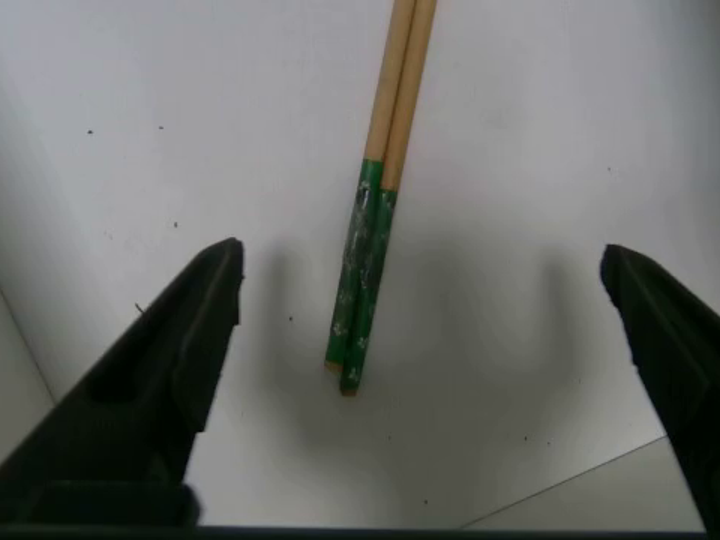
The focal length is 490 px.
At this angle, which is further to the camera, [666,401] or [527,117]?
[527,117]

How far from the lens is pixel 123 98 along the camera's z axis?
0.17 meters

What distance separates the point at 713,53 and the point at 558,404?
14.6 cm

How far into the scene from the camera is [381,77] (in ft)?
0.56

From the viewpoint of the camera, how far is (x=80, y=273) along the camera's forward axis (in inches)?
6.96

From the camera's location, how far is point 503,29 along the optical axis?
17.3cm

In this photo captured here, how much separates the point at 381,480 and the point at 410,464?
0.042 feet

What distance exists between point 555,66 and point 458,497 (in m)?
0.17

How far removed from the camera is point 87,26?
171 mm

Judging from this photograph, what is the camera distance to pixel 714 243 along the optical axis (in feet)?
0.61

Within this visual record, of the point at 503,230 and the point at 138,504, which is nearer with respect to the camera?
the point at 138,504

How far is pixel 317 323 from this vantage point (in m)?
0.19

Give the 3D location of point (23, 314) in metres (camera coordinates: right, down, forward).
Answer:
(-0.112, 0.015, 0.170)

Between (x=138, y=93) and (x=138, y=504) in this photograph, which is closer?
(x=138, y=504)

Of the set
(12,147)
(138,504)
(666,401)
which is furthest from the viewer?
(12,147)

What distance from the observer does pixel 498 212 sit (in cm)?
18.3

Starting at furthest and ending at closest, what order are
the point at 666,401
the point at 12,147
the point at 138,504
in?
the point at 12,147 > the point at 666,401 > the point at 138,504

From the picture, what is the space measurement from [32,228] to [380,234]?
0.12 m

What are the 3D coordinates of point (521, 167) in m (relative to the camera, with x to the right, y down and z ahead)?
(0.060, -0.039, 0.180)

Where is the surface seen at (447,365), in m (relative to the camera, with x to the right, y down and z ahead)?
(0.034, 0.037, 0.192)

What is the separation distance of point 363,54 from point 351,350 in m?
0.10

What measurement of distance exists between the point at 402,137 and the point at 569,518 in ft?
0.51

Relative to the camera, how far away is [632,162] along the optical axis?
18.1 cm
